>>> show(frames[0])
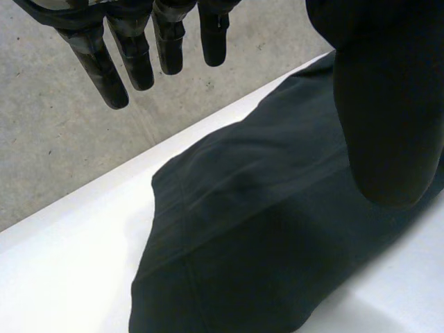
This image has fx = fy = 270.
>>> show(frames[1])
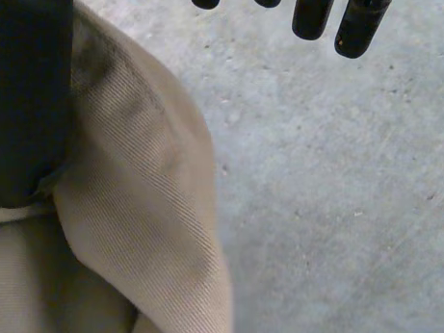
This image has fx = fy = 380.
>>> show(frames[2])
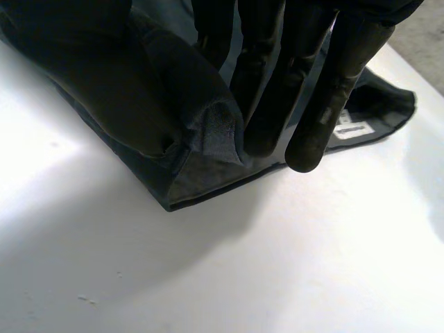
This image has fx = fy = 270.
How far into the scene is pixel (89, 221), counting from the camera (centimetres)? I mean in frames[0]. 44.0 cm
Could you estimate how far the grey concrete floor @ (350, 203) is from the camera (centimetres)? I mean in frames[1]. 68.6 cm
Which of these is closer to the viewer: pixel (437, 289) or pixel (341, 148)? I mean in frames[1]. pixel (341, 148)
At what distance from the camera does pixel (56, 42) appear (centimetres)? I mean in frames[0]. 56.2 cm
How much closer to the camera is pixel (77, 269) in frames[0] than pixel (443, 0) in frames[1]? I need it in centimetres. 18.8 cm
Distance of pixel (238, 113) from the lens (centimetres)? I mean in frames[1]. 56.3 cm
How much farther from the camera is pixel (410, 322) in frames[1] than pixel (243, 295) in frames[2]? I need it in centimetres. 74.3 cm
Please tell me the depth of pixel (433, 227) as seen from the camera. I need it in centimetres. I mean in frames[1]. 74.9 cm
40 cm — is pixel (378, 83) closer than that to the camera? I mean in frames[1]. nope
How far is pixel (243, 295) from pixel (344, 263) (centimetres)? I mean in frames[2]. 8.6 cm
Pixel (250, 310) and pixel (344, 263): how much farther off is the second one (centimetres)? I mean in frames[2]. 4.5 cm
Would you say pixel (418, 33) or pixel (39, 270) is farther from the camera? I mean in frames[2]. pixel (418, 33)
